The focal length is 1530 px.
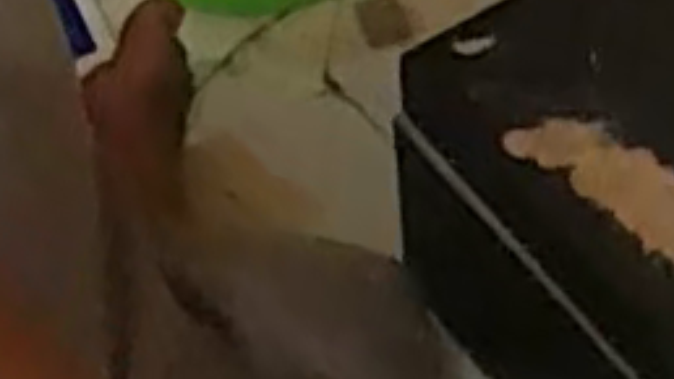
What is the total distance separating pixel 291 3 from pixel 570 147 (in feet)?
0.86

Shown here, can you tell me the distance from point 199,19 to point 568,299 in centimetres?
28.3

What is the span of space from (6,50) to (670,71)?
0.22 meters

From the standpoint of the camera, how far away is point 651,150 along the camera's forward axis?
0.49m

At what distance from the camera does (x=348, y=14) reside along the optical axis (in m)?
0.71

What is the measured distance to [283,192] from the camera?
26.33 inches

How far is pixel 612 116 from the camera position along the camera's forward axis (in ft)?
1.62

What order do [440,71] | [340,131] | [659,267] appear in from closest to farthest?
[659,267]
[440,71]
[340,131]

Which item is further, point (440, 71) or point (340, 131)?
point (340, 131)

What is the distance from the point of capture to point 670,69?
0.51 metres

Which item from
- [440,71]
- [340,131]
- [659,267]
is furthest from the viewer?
[340,131]

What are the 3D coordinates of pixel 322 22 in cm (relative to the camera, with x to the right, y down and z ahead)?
(-0.7, -7.8, 71.0)

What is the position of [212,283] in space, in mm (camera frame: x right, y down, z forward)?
(-43, 33, 541)

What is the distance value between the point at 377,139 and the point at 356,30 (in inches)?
2.24

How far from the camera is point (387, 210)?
25.95 inches

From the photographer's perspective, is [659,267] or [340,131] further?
[340,131]

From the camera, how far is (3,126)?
478mm

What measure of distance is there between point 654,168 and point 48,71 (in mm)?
193

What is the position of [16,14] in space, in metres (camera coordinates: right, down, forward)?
(-0.101, -0.055, 0.486)

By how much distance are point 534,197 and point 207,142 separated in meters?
0.23

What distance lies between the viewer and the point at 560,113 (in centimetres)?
49.8

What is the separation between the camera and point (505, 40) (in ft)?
1.70
